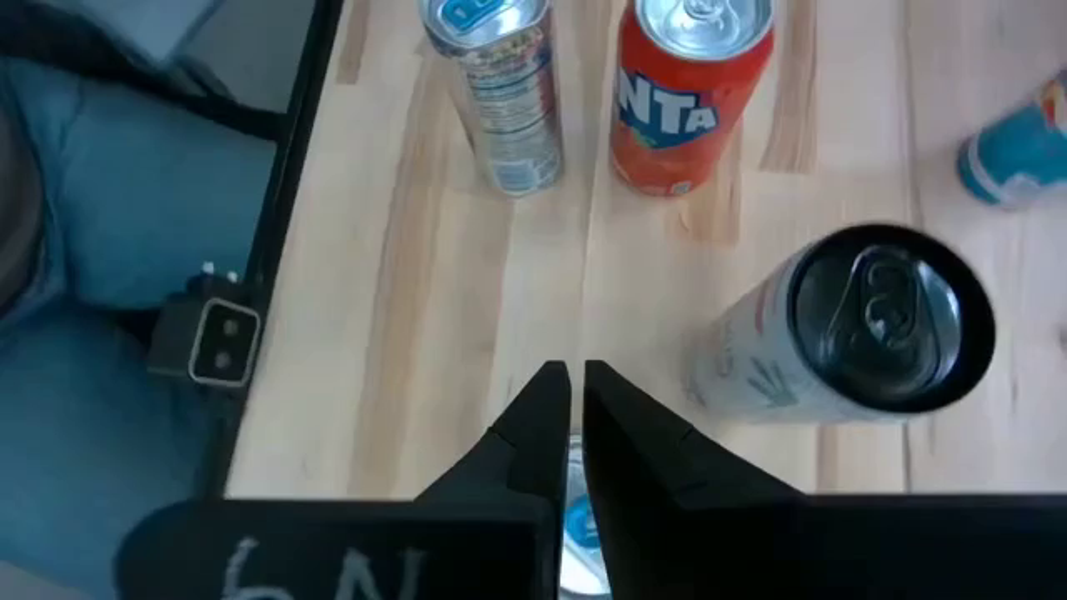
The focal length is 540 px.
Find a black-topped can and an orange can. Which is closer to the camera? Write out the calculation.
Black-topped can: pixel (857, 339), depth ≈ 14.6 cm
Orange can: pixel (694, 42), depth ≈ 20.8 cm
Comparison: 14.6 < 20.8
Closer to the camera: black-topped can
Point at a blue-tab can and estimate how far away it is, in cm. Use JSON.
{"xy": [1012, 157], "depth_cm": 27.3}
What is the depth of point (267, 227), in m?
0.336
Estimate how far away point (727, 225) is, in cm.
31.5
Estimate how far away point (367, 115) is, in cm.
35.2
